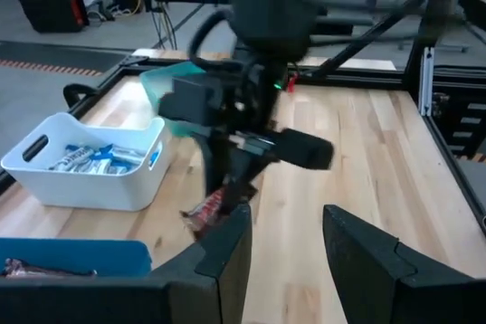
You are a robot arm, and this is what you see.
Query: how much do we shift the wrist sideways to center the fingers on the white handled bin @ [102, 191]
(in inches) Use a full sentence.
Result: Measured sideways from the fingers, the position of the white handled bin @ [102, 191] is 9.0in to the left.
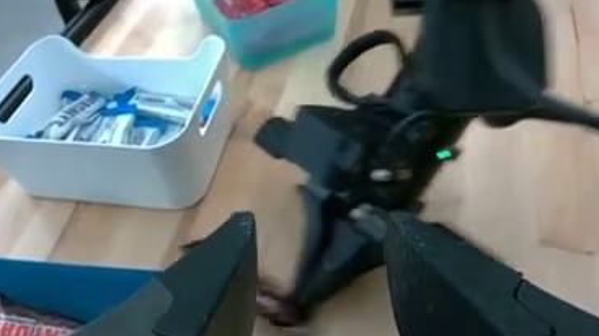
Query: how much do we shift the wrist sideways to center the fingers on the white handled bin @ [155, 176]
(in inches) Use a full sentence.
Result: Measured sideways from the fingers, the position of the white handled bin @ [155, 176] is 3.9in to the left.
